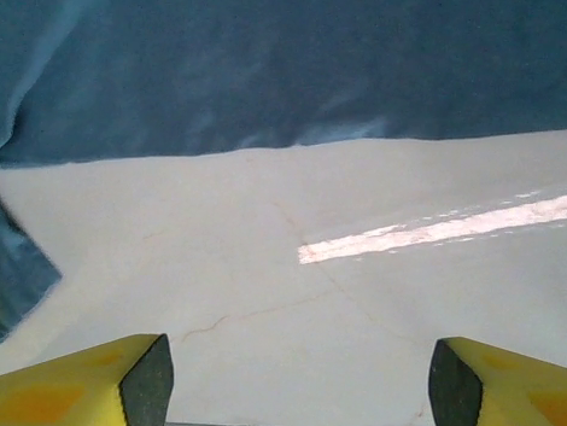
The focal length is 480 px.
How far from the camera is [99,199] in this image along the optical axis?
280 millimetres

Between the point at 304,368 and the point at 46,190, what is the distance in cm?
19.1

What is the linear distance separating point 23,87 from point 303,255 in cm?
18.0

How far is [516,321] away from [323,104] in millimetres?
125

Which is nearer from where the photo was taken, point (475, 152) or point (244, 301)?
point (475, 152)

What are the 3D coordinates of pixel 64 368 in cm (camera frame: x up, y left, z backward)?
(-2.5, 3.5, -7.7)

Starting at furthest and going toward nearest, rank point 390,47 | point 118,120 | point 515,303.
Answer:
point 118,120, point 515,303, point 390,47

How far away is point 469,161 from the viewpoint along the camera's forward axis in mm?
181

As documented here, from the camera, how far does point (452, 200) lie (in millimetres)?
191

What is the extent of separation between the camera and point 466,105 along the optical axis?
17.2 centimetres

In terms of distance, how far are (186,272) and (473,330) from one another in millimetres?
156

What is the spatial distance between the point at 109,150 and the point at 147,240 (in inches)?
2.23

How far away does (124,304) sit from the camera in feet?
1.035

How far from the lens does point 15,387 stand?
7.2 cm

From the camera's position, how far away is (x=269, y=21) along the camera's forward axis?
18.9 cm

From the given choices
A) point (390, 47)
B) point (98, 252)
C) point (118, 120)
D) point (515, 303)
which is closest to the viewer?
point (390, 47)

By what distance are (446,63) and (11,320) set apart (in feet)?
1.201

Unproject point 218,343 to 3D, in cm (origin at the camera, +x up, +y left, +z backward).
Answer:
(-7.9, 3.9, -29.3)

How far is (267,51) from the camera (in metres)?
0.195

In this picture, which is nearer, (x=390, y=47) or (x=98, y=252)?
(x=390, y=47)

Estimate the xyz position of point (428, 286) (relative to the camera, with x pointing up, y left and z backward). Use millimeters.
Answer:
(-33, -66, -214)

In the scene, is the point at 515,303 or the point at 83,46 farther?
the point at 83,46

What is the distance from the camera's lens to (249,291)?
26.2 cm
